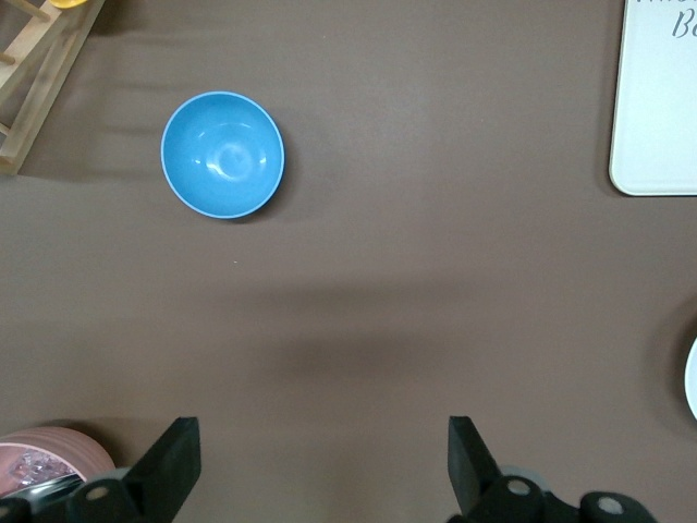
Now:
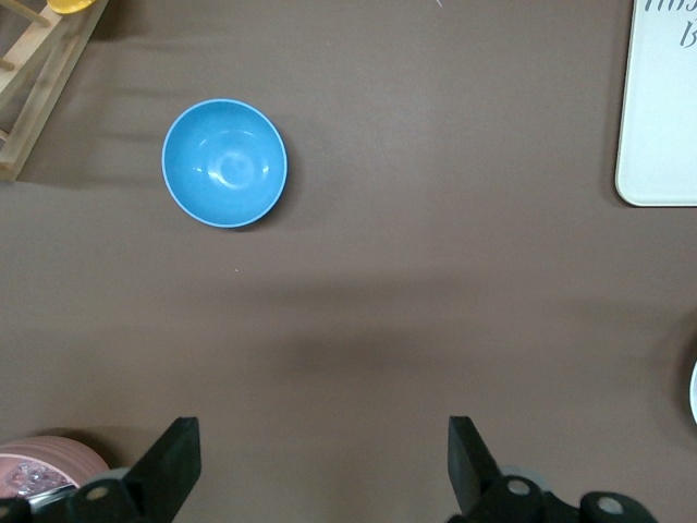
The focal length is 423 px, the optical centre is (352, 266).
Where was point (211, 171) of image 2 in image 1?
[210, 163]
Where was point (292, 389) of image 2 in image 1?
[291, 379]
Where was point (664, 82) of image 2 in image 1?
[657, 72]
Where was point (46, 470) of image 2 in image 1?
[49, 460]
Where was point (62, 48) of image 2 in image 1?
[62, 43]
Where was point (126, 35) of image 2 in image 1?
[125, 30]
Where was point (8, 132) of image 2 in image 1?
[9, 126]
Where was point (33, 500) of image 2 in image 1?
[36, 490]
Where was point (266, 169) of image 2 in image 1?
[263, 161]
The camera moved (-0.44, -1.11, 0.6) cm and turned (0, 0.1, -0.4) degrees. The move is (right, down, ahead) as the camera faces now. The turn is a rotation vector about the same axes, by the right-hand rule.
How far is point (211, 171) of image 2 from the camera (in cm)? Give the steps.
Same point in image 1: (210, 163)
Lens distortion: small
Corrected for the turn = (210, 163) rotated by (0, -0.1, 0.4) degrees = (210, 162)
Parallax in y = 162 − 171 = -9 px, too small to triangulate
Depth ≈ 48.7 cm
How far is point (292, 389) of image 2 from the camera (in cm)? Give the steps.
Same point in image 1: (291, 379)
Lens distortion: small
Corrected for the turn = (291, 379) rotated by (0, -0.1, 0.4) degrees = (289, 379)
Parallax in y = 379 − 389 = -10 px
Pixels from centre = 379 − 266 = 113 px
Depth = (focal length × move down − pixels from centre × move ahead) / parallax = (423 × (-1.11) − 113 × 0.6) / (-10) = (-469.53 − 67.8) / (-10) = -537.33 / (-10) = 53.7 cm
